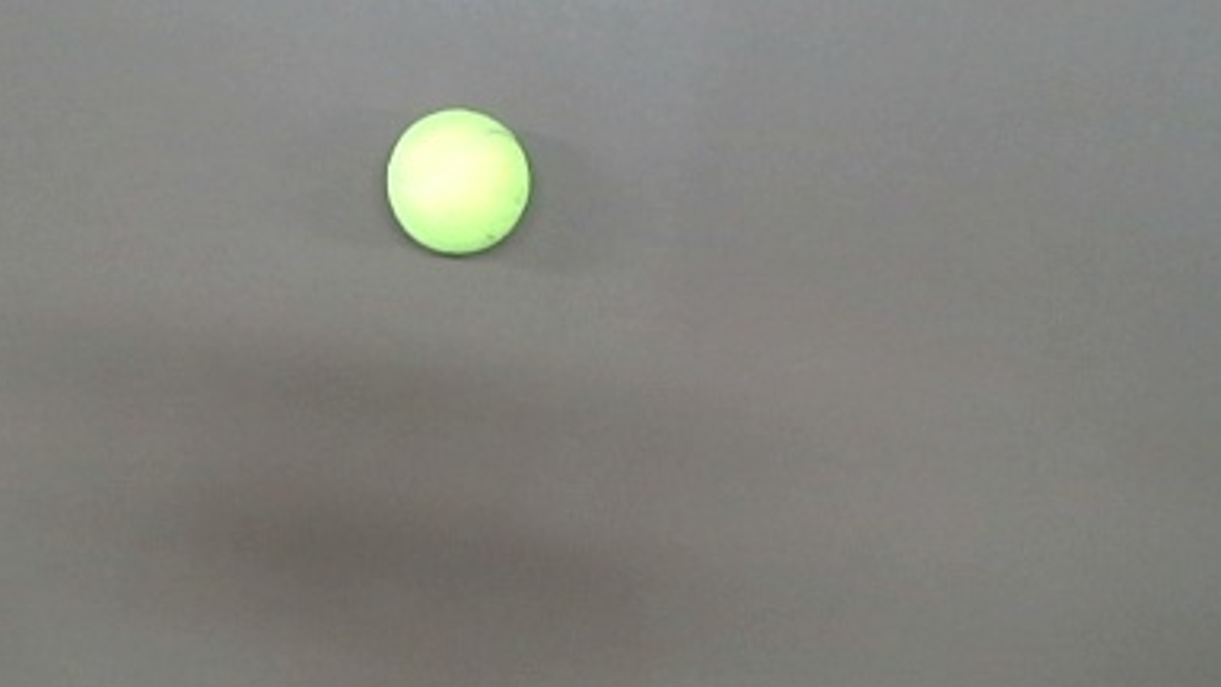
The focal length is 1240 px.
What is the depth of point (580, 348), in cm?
61.4
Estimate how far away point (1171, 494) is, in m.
0.618
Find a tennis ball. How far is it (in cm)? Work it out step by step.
Location: (456, 163)
Edge pixels: (459, 109), (459, 252)
Apparent size = 252 - 109 = 143 px
Physical size: about 6.5 cm
Distance = focal length * physical size / apparent size = 1240 * 6.5 / 143 = 56.4 cm
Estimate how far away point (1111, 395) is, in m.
0.610
